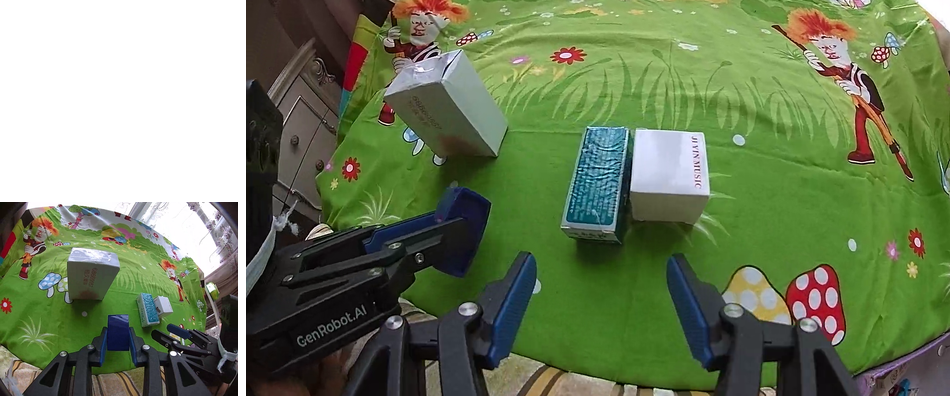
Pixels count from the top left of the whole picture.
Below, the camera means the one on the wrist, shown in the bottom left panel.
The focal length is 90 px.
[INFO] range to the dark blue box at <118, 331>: 0.11 metres
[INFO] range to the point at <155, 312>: 0.18 metres
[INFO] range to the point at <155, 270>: 0.33 metres
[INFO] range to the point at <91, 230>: 0.29 metres
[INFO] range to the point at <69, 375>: 0.05 metres
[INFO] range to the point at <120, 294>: 0.21 metres
